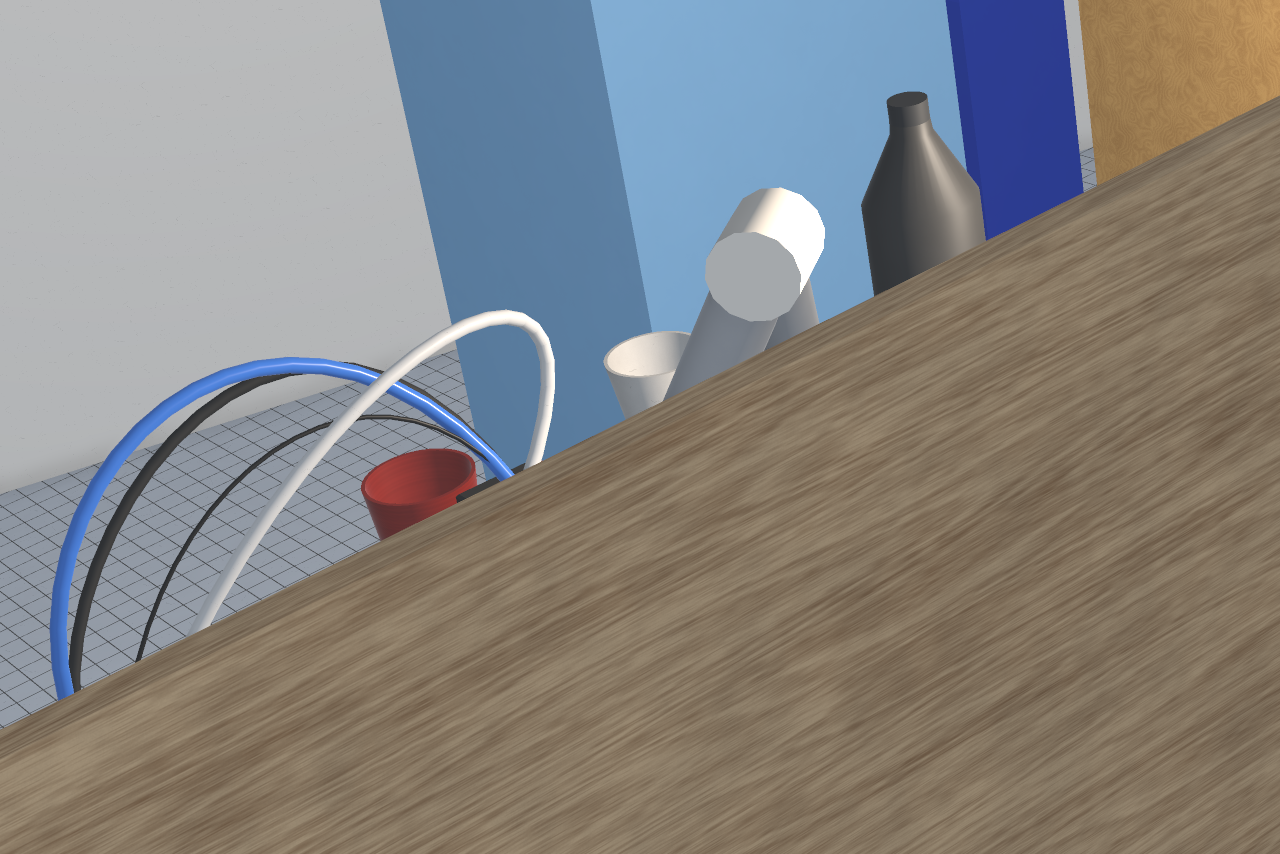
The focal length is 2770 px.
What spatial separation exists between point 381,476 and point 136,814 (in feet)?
3.262

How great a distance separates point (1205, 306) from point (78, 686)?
83.2 centimetres

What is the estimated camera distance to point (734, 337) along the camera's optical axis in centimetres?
177.0

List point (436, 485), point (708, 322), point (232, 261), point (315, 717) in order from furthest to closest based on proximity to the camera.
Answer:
point (232, 261), point (436, 485), point (708, 322), point (315, 717)

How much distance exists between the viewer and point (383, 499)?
6.803 ft

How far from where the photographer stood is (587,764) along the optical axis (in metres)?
1.219

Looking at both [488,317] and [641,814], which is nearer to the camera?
[641,814]

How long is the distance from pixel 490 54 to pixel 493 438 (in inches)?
24.90

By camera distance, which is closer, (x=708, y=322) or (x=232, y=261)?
(x=708, y=322)

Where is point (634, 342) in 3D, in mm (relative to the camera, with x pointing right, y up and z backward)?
(-5, 70, -2286)

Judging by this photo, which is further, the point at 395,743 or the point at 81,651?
the point at 81,651

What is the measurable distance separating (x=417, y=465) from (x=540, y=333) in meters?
0.188

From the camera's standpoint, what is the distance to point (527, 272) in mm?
3531

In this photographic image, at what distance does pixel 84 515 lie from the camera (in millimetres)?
1769

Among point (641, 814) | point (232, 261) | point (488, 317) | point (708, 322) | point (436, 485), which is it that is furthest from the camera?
point (232, 261)

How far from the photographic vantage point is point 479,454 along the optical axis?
194.9 cm

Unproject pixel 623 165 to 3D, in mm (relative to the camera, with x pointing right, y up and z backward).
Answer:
(-19, 306, -3241)

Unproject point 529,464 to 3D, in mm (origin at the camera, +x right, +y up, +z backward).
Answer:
(-79, -27, -1970)

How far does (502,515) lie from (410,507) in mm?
863

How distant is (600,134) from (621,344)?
1008 mm

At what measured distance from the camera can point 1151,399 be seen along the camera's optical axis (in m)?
1.378

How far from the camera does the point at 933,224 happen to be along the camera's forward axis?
2.006m

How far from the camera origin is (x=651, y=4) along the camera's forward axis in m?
3.200
